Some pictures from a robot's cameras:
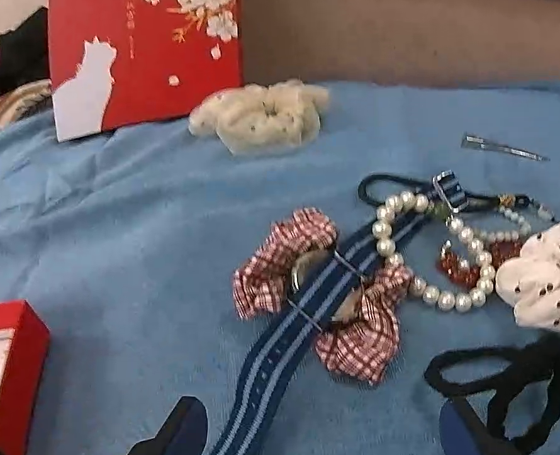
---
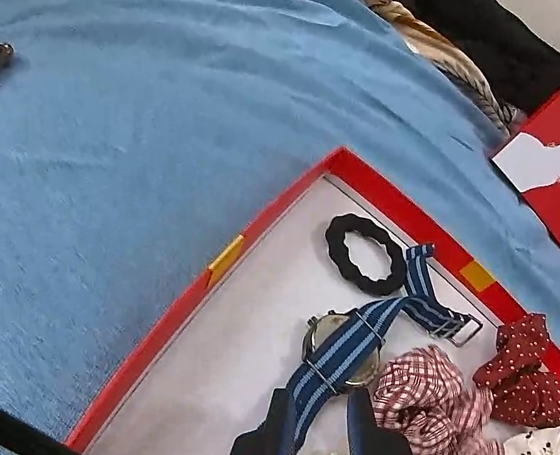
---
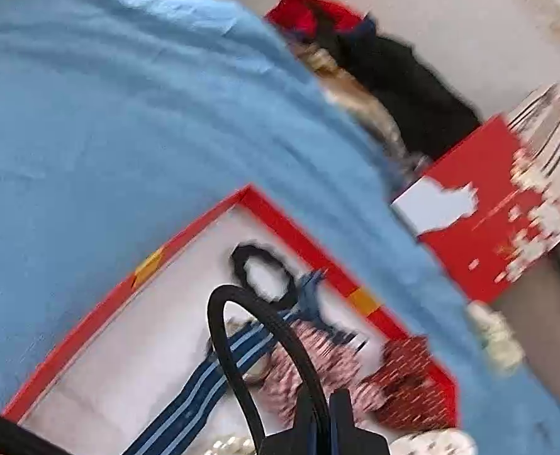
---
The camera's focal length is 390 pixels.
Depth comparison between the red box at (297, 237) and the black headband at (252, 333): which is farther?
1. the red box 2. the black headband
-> 1. the red box
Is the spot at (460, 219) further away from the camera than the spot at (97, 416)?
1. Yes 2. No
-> 1. Yes
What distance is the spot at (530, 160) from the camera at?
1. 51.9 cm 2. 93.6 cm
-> 1. 51.9 cm
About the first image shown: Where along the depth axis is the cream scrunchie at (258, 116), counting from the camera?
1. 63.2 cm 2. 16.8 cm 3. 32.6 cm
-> 3. 32.6 cm
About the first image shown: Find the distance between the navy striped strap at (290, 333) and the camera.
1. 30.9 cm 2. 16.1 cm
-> 2. 16.1 cm
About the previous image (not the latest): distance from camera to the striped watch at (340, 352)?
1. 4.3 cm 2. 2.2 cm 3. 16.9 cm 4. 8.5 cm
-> 3. 16.9 cm
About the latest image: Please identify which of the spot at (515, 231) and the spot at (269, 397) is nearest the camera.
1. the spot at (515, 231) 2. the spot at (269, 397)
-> 2. the spot at (269, 397)
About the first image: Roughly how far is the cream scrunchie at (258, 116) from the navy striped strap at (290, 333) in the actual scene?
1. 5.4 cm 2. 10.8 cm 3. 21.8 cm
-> 3. 21.8 cm
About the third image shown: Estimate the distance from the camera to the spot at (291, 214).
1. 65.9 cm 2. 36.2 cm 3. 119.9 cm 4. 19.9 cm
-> 2. 36.2 cm
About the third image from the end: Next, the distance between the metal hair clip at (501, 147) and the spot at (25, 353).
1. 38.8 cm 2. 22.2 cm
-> 1. 38.8 cm
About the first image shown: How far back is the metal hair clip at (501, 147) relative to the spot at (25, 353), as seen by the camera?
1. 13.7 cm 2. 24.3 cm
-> 1. 13.7 cm
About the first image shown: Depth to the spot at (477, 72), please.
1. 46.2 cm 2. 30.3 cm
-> 1. 46.2 cm
